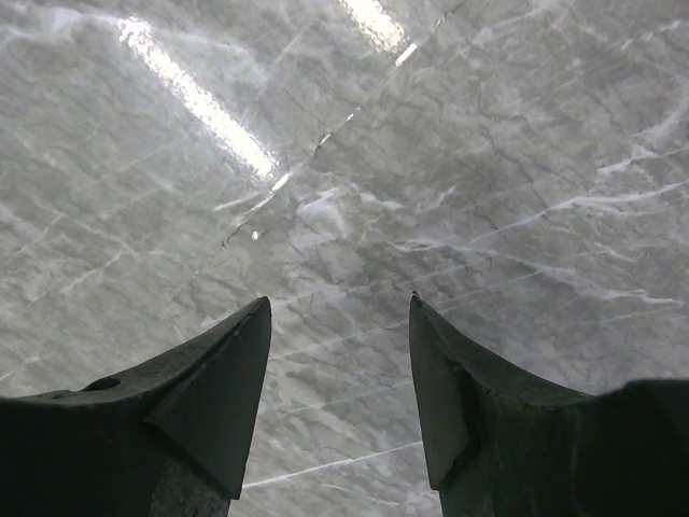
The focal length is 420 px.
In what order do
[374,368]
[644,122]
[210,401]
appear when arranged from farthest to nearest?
1. [374,368]
2. [644,122]
3. [210,401]

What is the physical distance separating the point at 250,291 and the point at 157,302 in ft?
0.17

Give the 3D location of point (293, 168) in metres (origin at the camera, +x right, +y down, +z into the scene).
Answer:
(-0.027, -0.039, 0.189)

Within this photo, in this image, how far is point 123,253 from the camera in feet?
0.70

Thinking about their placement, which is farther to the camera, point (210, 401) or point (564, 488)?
point (210, 401)

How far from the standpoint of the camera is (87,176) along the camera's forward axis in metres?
0.20

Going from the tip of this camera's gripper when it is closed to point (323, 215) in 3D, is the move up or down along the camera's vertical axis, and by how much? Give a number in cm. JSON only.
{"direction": "up", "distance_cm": 3.7}

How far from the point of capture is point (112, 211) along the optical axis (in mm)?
206

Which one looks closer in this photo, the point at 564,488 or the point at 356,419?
the point at 564,488

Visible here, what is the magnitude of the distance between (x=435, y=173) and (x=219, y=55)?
0.341 feet

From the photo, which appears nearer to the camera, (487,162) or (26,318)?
(487,162)

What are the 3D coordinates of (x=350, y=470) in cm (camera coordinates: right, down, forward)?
(-0.1, 12.4, 24.4)

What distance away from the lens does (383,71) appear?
171mm

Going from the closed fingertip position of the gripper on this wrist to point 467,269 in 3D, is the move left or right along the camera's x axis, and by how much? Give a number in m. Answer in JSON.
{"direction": "right", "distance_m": 0.058}

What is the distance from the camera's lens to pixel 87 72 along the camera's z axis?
0.18m

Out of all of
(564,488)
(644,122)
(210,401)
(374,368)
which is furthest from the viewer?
(374,368)

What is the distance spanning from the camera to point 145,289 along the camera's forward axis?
0.22 m

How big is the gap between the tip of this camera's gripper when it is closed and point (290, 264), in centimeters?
6.2

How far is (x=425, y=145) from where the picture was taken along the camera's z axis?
179mm

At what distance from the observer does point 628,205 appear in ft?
0.58

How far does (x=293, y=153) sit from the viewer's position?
0.611 ft

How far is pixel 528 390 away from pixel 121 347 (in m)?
0.23

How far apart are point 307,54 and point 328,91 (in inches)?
0.65

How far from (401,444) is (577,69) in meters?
0.20

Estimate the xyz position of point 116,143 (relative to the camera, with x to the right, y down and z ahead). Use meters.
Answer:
(-0.109, -0.052, 0.194)

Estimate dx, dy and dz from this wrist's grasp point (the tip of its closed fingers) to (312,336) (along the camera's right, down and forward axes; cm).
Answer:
(-1.5, 2.2, 6.7)

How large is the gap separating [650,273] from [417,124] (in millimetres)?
123
